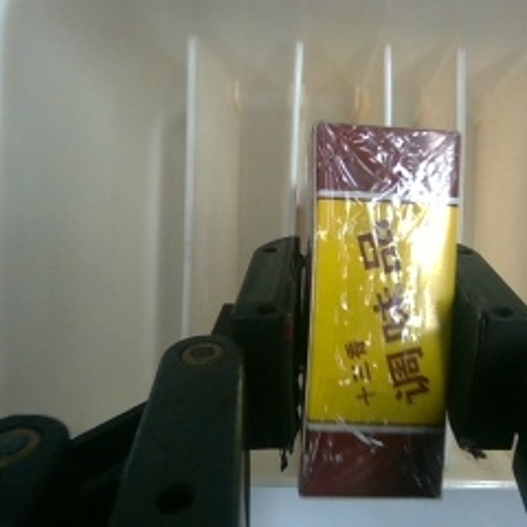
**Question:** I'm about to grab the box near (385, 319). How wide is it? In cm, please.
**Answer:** 2.4 cm

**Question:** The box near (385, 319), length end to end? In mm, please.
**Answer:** 60 mm

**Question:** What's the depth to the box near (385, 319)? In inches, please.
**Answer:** 3.1 in

